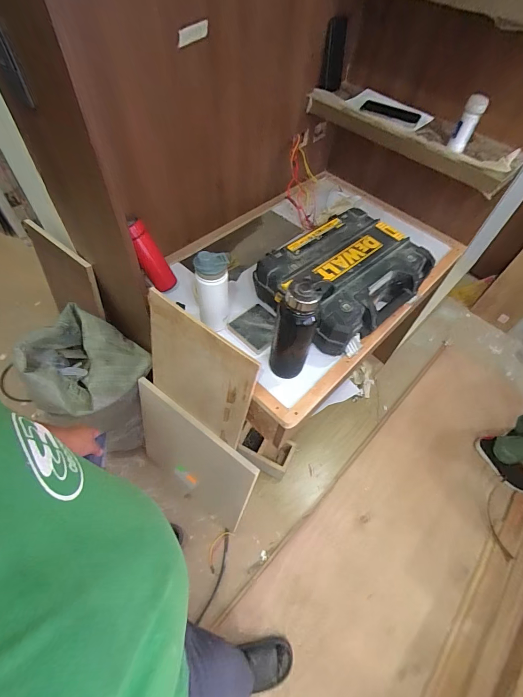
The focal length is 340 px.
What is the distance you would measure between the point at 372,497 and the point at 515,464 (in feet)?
1.864

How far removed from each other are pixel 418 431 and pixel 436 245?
820mm

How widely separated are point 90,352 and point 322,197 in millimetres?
969

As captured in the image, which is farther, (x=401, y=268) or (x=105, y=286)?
(x=105, y=286)

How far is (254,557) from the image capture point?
46.76 inches

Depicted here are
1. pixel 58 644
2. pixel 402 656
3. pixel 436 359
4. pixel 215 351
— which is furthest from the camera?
pixel 436 359

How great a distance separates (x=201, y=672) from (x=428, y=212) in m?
1.338

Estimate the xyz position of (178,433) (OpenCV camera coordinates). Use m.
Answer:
(-0.318, 0.327, 1.294)

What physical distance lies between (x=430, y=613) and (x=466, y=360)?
1.145 meters

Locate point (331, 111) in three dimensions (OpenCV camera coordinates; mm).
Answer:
(217, -733, 1039)

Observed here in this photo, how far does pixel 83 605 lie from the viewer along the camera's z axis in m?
0.215

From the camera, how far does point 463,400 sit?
1611mm

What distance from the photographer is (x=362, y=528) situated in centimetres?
124.4

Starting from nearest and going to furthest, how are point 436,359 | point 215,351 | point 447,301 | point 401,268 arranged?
point 215,351 → point 401,268 → point 436,359 → point 447,301

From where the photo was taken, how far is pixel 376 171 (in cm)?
119.0

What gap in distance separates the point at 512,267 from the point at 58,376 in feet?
6.795

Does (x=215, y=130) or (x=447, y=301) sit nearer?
(x=215, y=130)

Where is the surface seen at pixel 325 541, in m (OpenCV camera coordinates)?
(0.235, 0.706, 1.229)

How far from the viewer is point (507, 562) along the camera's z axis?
1144 mm

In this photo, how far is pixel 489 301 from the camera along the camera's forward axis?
6.017 feet

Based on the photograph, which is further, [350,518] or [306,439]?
[306,439]

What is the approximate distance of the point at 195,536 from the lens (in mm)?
1218

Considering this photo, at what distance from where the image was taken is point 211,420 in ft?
3.014
